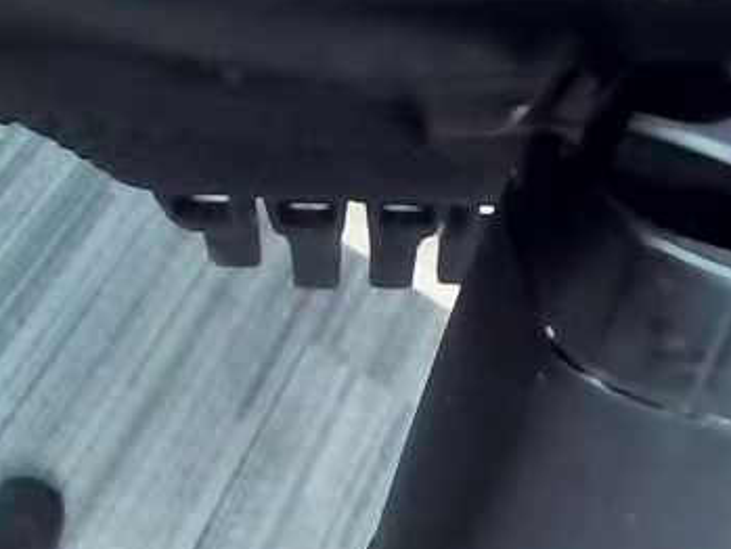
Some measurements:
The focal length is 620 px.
Query: From the camera, how far is the spot at pixel column 11, row 388 (centimetres)? A rough figure will do.
Result: Around 54cm.
Query: Is the spot at pixel column 486, row 472 or is the spot at pixel column 218, row 415 the farther one from the camera?
Result: The spot at pixel column 218, row 415 is the more distant one.
Query: Could you estimate how far the spot at pixel column 135, row 281 is from the camera (centimetres)? A rough figure will do.
Result: Roughly 60cm.
Query: For my depth test, please say which of the spot at pixel column 258, row 128 and the spot at pixel column 151, row 545 is the farther object.
Result: The farther one is the spot at pixel column 151, row 545.
Query: Estimate depth: the spot at pixel column 729, row 141. Give it in centimetres. A rough figure will do.
Result: Roughly 5cm.
Query: Determine the distance from the spot at pixel column 135, row 281 to the spot at pixel column 486, row 472. Give it in centimetres. A rough figure will do.
Result: Around 60cm, point to point.
Query: need distance the spot at pixel column 218, row 415 to the spot at pixel column 151, row 545
Give it in centimetres. A rough figure will do.
Result: Just about 13cm.
